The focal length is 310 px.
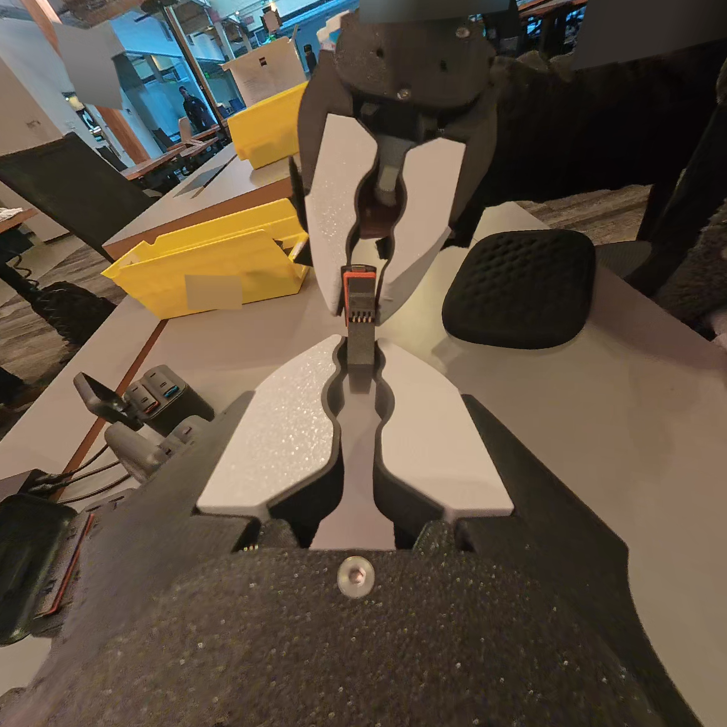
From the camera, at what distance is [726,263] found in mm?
207

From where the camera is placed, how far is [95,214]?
1.032 meters

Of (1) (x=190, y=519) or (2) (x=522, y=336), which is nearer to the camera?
(1) (x=190, y=519)

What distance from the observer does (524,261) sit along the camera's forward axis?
12.83 inches

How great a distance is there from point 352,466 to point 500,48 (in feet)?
12.827

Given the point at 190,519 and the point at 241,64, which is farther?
the point at 241,64

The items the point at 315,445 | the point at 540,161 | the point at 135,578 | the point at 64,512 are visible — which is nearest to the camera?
the point at 135,578

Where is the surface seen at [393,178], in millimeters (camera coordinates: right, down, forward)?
(17, -103, 173)

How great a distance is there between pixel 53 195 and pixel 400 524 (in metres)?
1.408

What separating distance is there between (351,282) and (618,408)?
0.706 ft

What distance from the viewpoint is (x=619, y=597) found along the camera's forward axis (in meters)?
0.051

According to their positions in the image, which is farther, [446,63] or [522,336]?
[522,336]

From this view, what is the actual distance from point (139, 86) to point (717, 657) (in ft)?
24.650

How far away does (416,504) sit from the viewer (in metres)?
0.066

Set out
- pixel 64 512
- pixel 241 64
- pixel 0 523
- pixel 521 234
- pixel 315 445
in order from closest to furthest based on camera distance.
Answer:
pixel 315 445, pixel 0 523, pixel 64 512, pixel 521 234, pixel 241 64

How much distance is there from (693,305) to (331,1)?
266.31 inches

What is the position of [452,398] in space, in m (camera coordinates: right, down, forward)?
(0.027, 0.011, 0.093)

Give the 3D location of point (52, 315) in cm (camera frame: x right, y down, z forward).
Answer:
(-186.7, -28.4, 184.9)

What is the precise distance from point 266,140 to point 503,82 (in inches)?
24.97

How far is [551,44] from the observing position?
261.9 centimetres

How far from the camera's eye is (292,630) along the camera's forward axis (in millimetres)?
43

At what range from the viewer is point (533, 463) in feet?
0.242

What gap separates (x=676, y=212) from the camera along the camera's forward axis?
25.2cm
